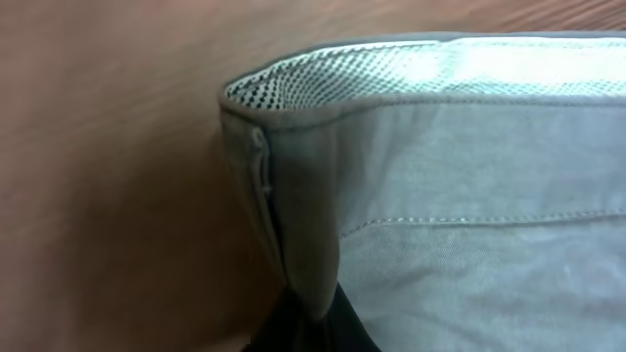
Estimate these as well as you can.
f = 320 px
The grey cloth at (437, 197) lies to the gripper's right.
In the gripper frame, the vertical correction needed to align with the grey cloth is 2.0 cm up.
Depth-wise, along the approach, the grey cloth lies in front of the fingers by 2.1 cm.
